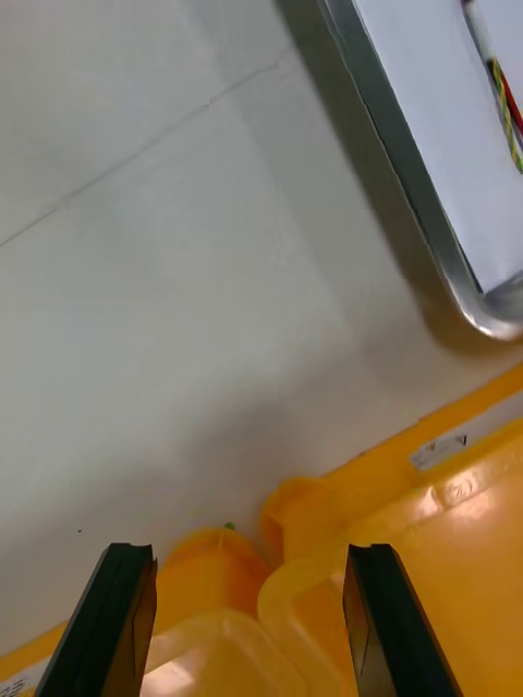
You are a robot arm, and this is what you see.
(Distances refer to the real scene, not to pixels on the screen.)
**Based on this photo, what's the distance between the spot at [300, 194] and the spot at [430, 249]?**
2.6 inches.

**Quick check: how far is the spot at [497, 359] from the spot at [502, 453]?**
3.0 inches.

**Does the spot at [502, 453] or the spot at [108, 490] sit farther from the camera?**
The spot at [108, 490].

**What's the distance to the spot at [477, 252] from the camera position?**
8.5 inches.

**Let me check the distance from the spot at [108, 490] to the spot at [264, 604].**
4.0 inches.

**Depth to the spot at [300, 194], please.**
7.9 inches.

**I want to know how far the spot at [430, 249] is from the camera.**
7.7 inches.

